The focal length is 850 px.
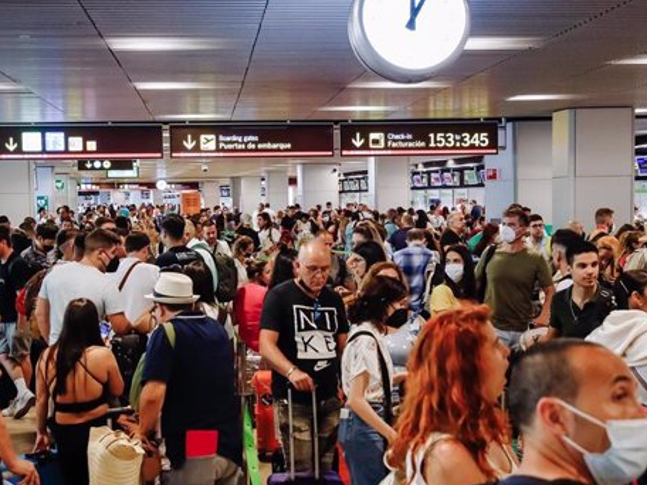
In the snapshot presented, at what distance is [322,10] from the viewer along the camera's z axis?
7352 millimetres

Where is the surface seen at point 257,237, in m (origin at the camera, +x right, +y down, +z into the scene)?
(-1.11, -0.08, 14.26)

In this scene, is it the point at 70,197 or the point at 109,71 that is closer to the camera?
the point at 109,71

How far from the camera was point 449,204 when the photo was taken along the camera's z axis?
37.0 metres

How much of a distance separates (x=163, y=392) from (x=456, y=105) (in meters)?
11.3

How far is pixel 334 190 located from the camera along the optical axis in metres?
34.4

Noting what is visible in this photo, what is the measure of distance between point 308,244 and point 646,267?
5.04 meters

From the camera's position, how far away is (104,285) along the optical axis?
250 inches

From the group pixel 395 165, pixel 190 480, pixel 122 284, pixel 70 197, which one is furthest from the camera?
pixel 70 197

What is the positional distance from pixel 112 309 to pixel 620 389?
4.97m

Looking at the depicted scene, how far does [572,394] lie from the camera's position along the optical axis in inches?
77.6

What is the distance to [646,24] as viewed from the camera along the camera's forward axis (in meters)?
8.30

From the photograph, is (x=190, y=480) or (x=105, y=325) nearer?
(x=190, y=480)

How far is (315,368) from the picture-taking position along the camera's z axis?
16.8 ft

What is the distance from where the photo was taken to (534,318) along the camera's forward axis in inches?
304

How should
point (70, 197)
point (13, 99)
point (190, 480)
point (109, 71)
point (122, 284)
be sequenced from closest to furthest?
point (190, 480) < point (122, 284) < point (109, 71) < point (13, 99) < point (70, 197)

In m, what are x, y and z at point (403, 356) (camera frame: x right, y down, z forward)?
(0.53, 0.75, 5.60)

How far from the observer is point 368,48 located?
5.34 meters

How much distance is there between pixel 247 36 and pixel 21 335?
3823 millimetres

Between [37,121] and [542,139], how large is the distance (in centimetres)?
1024

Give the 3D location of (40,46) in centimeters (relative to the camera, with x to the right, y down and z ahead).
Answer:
(-290, -201, 863)

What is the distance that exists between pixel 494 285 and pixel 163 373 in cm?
398

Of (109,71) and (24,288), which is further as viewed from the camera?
(109,71)
